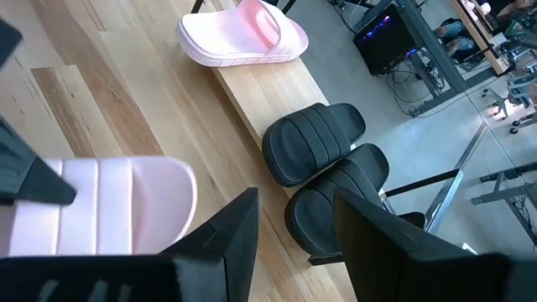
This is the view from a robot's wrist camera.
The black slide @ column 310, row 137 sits 10.6 inches from the gripper's fingertips.
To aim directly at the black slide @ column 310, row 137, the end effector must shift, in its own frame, down.
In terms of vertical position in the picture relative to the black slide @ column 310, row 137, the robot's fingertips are further down.
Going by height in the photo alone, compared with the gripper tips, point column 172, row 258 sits lower.
